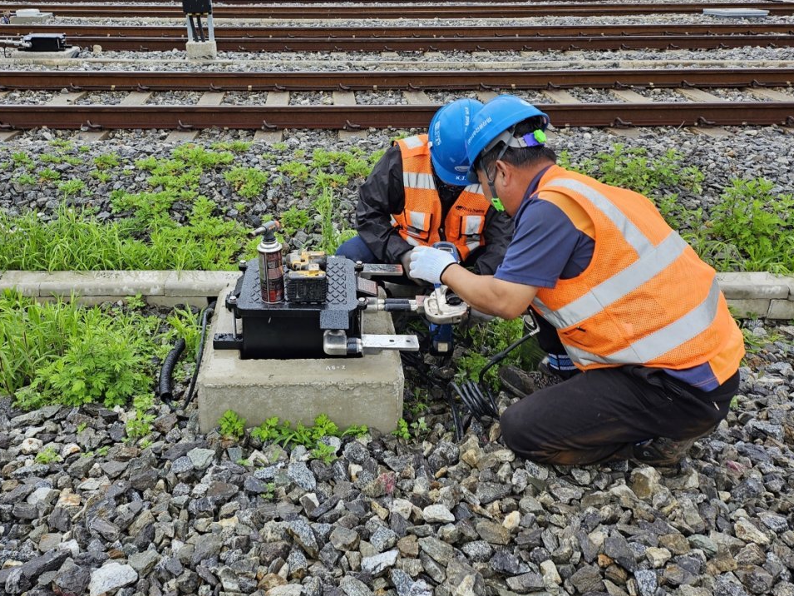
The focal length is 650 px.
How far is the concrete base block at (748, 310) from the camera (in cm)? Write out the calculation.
Edges: (728, 307), (769, 307)
Real size ~ 25.5 cm
Size in pixels = 769 - 728 = 41 px
Distance from the camera = focal length * real size / size in pixels = 650 * 25.5 / 41 = 404.3 cm
